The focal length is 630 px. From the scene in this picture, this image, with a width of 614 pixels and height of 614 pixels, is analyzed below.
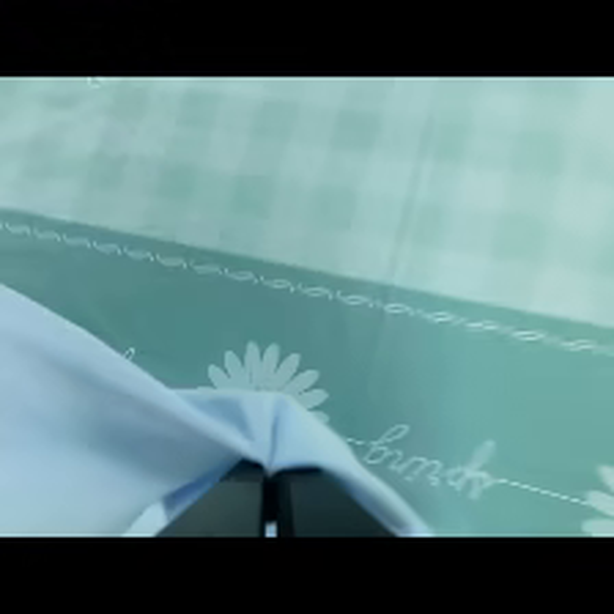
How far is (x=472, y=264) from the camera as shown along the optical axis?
45.0 cm

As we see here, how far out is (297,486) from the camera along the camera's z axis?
0.159 metres

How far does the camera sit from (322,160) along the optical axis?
0.482 m

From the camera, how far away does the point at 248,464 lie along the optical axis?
0.567 feet

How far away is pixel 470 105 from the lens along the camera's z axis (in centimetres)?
48.5

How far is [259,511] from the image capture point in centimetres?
14.6

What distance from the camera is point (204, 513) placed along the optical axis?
0.140 m

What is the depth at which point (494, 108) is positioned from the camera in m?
0.482
